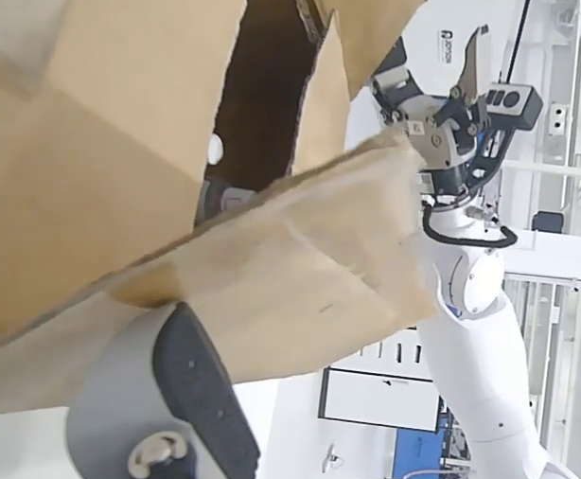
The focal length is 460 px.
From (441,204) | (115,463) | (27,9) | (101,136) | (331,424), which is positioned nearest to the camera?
(115,463)

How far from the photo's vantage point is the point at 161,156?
0.19 metres

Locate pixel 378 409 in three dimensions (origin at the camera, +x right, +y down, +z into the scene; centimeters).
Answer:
(59.5, 121.1, 310.6)

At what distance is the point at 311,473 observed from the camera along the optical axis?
3172mm

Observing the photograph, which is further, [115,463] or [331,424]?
[331,424]

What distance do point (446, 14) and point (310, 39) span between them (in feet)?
10.97

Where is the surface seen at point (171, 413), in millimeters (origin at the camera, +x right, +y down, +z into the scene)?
(-23, 33, 89)

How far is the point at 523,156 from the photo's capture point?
21.456 ft

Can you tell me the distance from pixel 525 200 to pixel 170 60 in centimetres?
744.7

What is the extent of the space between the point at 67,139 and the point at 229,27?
0.350 feet

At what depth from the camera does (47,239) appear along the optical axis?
0.492ft

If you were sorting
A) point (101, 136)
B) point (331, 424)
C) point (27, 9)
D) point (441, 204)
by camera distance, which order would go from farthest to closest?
point (331, 424) → point (441, 204) → point (101, 136) → point (27, 9)

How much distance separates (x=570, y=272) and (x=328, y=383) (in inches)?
163.12

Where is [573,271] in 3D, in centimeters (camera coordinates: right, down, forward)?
(374.9, 34.6, 542.8)

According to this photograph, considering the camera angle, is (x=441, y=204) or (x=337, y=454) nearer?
(x=441, y=204)

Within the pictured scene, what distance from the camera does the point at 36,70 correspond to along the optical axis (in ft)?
0.46

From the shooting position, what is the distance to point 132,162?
0.589ft

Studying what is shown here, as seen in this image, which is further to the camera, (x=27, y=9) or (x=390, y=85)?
(x=390, y=85)

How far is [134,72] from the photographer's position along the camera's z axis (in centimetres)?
17.5

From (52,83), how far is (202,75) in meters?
0.08

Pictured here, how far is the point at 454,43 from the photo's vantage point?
3415mm

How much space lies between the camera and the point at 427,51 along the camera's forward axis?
3.61 meters

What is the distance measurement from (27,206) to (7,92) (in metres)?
0.03
